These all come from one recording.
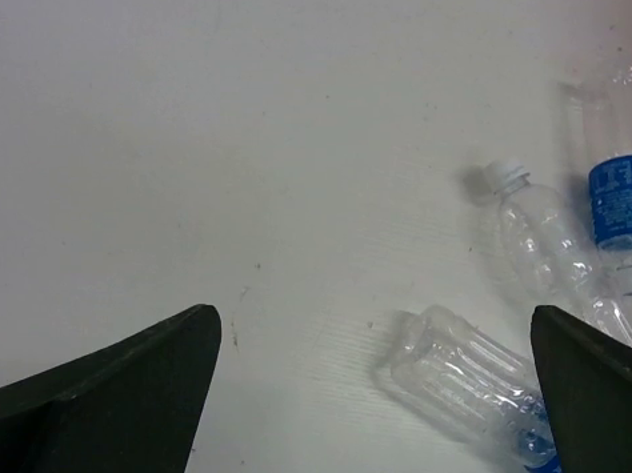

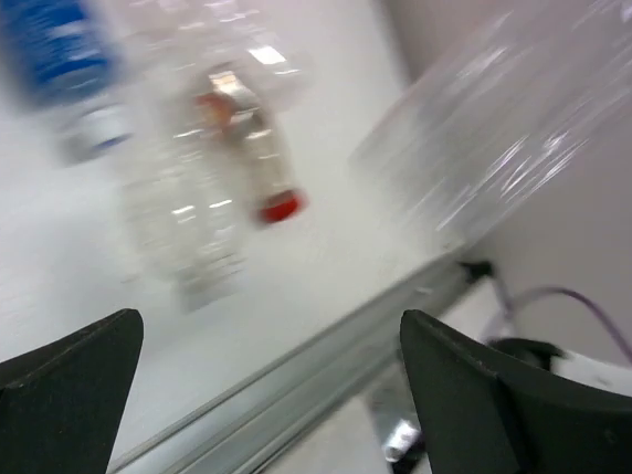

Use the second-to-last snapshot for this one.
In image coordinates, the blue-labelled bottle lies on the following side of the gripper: right.
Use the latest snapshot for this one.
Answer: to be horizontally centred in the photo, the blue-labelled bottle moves right.
